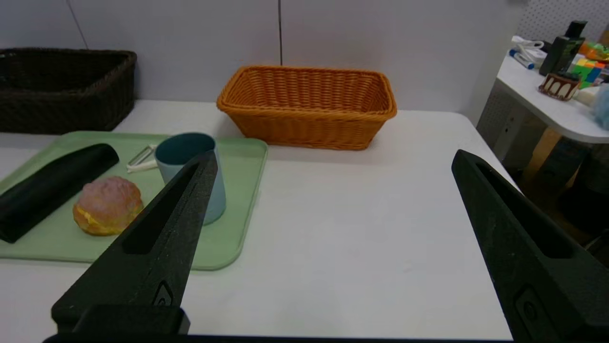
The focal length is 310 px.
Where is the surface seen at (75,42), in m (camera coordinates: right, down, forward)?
(-0.471, -0.268, 0.622)

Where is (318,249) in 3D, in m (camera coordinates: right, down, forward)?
(0.014, 0.093, 0.380)

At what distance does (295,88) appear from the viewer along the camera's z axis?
24.87 inches

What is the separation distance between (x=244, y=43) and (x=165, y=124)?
223mm

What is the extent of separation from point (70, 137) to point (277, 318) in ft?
1.661

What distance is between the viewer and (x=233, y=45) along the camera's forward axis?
60.8 centimetres

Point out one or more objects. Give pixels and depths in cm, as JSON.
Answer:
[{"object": "cluttered side table", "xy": [547, 109], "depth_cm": 67.6}]

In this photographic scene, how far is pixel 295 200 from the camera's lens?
1.463 ft

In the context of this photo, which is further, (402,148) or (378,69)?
(378,69)

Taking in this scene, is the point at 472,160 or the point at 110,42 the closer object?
the point at 472,160

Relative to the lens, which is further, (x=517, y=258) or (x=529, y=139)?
(x=529, y=139)

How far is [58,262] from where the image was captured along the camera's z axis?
1.179 ft

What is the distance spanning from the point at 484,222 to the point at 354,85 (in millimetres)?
557

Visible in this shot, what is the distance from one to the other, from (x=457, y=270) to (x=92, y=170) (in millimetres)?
521

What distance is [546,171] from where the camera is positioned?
1.532 metres

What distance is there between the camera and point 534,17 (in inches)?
43.90

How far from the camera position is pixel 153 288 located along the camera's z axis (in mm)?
70

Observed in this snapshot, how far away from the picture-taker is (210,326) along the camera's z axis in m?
0.305
